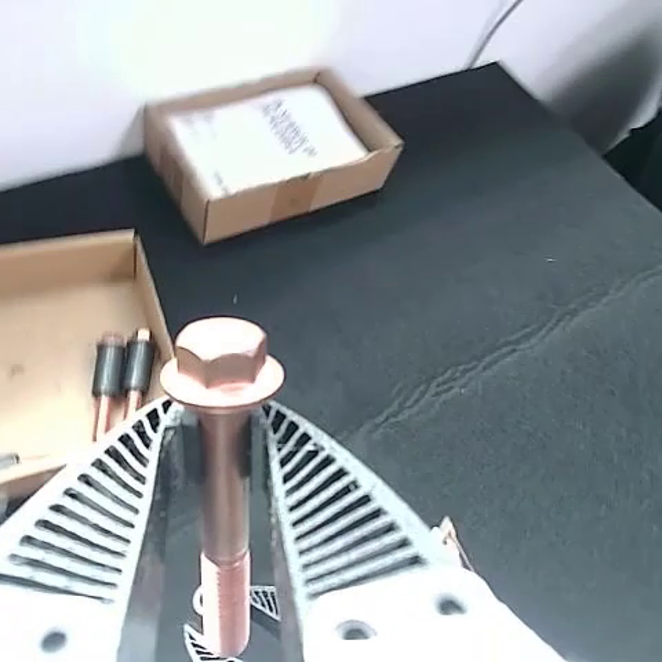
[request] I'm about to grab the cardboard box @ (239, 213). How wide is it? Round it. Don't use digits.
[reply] Fifteen centimetres.
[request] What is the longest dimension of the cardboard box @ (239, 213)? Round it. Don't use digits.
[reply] Twenty-three centimetres.
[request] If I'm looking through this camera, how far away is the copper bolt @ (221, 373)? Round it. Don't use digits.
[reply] Twelve centimetres.
